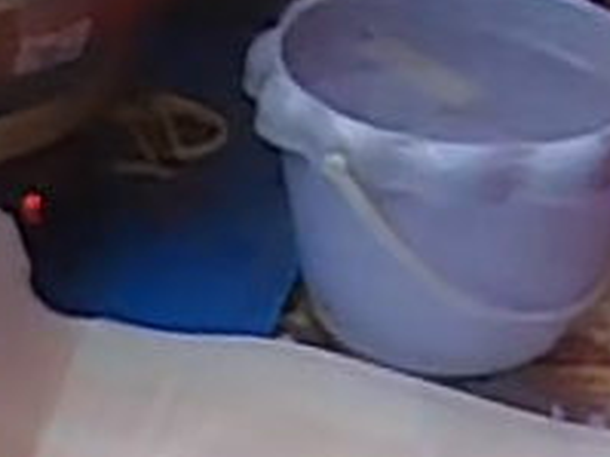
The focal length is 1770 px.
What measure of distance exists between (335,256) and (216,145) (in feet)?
0.569

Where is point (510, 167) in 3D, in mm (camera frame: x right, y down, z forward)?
(71, -21, 623)

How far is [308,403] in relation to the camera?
0.673 metres

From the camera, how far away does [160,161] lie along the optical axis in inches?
33.06

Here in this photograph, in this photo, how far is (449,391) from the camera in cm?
68.7

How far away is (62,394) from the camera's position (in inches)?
25.71

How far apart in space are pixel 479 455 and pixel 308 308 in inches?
5.18

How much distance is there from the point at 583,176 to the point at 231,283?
208mm

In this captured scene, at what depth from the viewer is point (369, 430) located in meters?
0.666

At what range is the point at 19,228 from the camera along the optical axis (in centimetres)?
69.6

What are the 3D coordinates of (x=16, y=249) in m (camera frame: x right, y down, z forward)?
(-0.113, 0.008, 0.686)

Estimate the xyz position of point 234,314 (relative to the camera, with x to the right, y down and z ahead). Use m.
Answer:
(-0.031, 0.037, 0.770)

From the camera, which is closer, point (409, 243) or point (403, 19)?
point (409, 243)

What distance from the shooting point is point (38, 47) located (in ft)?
2.078

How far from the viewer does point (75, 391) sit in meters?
0.657

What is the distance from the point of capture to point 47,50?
633 mm

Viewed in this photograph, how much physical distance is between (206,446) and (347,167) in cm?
11.9

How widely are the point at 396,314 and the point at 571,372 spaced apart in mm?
74

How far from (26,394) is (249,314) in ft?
0.496
